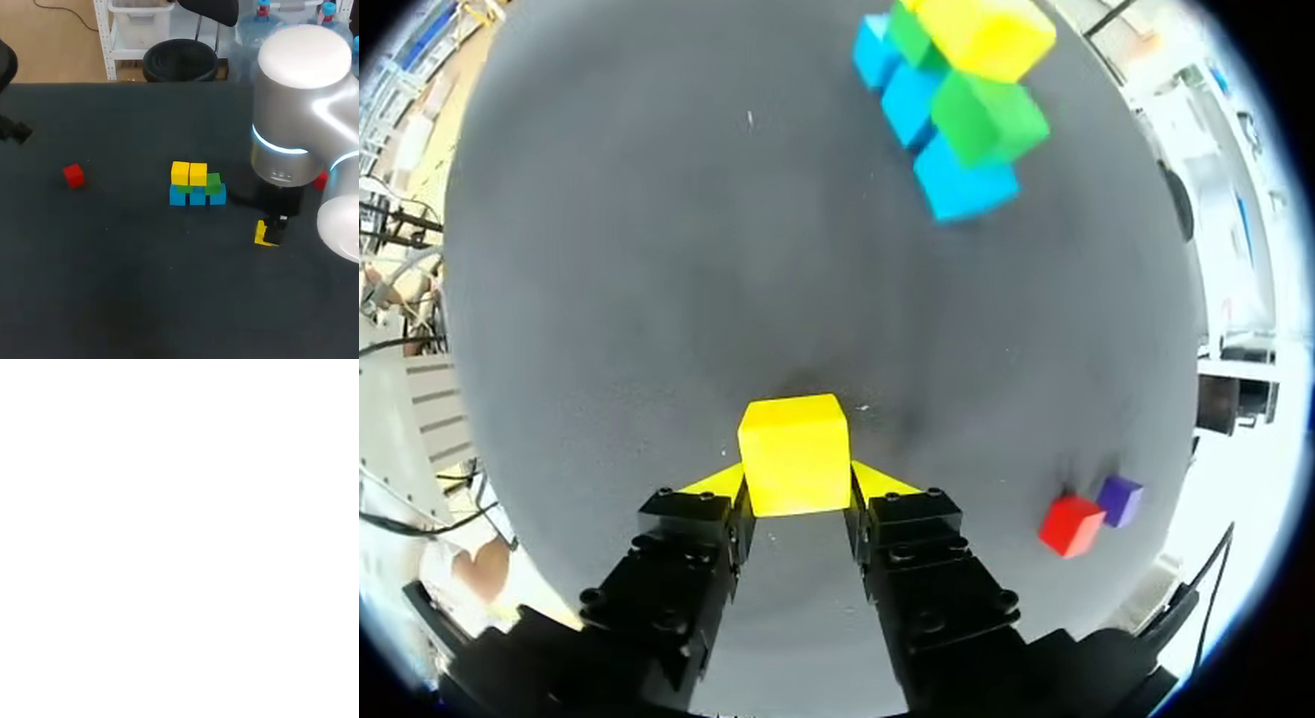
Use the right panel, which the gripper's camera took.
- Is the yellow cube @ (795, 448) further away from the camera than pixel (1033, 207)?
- no
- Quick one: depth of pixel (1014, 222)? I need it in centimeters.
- 14.1 centimeters
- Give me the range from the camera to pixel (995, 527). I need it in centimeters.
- 15.5 centimeters
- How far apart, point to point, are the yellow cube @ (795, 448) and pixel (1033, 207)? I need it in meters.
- 0.171 meters
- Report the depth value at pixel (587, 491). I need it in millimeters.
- 114 millimeters
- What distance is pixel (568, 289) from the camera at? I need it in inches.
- 4.2 inches
